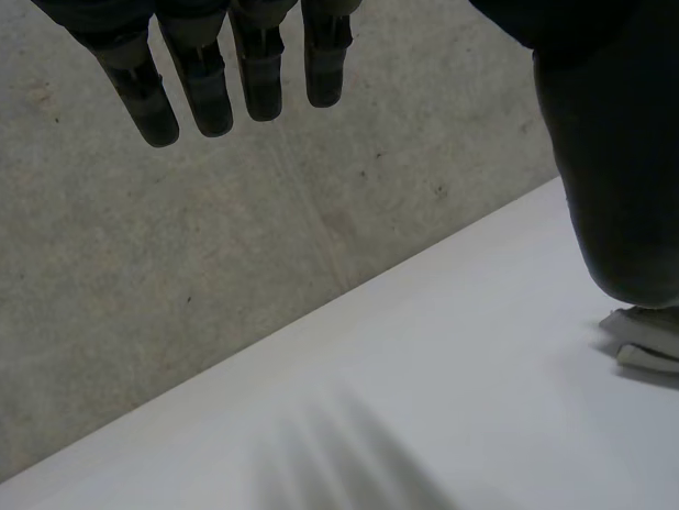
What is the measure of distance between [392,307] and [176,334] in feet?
0.998

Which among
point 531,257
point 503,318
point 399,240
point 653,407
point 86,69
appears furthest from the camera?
point 399,240

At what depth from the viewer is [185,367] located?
1.969 ft

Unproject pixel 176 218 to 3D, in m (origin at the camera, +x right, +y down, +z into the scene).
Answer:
(-0.221, -0.050, 0.586)

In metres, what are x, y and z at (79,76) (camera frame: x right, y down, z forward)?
(-0.327, -0.225, 0.541)

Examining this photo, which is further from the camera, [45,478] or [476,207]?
[476,207]

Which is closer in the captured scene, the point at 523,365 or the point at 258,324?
the point at 523,365

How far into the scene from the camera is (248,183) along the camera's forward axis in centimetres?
61.2

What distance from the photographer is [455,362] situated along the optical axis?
0.327 meters

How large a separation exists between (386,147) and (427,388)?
450 millimetres

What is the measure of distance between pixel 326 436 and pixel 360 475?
0.192 feet

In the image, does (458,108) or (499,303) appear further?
(458,108)

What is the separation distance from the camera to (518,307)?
364 millimetres

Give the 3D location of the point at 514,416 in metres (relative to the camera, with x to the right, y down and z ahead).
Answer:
(0.100, 0.092, 0.243)

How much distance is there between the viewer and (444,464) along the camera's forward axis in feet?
0.765

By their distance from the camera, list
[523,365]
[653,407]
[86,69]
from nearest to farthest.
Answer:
[653,407], [523,365], [86,69]

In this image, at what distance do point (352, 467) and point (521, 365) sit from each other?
129mm

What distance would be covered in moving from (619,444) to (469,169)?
1.911 feet

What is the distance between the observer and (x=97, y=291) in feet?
1.843

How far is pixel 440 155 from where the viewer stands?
703 mm

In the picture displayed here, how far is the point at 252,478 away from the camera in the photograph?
300mm

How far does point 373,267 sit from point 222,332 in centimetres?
24.5

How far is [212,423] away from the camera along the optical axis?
42.0 centimetres
